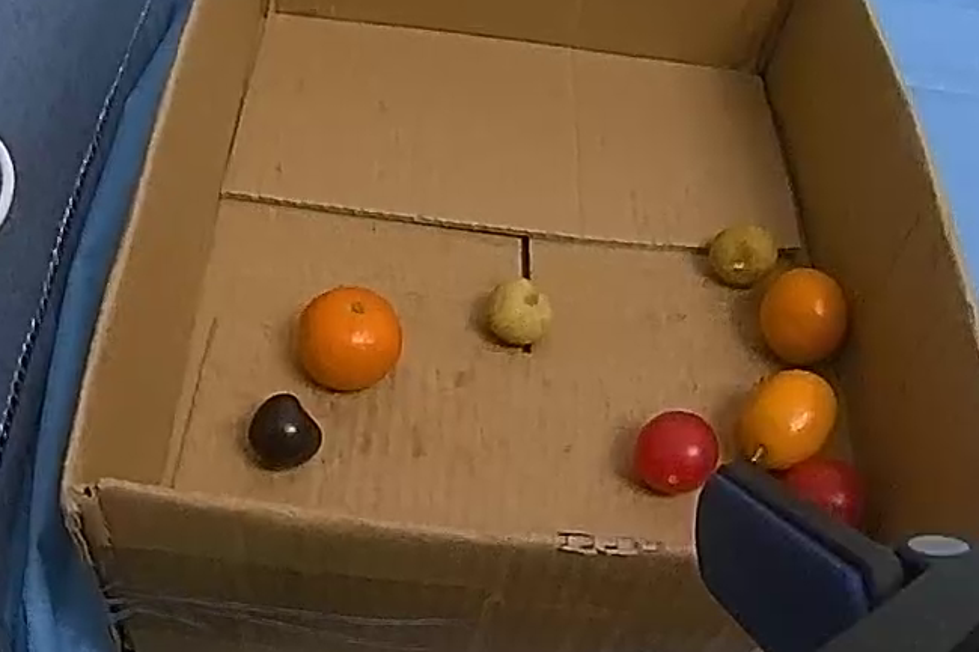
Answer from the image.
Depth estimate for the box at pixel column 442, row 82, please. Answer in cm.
53.9
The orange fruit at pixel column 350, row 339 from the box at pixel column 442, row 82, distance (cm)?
18.0
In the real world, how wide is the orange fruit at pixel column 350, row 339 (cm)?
3.8
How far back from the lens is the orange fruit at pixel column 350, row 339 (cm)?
40.3
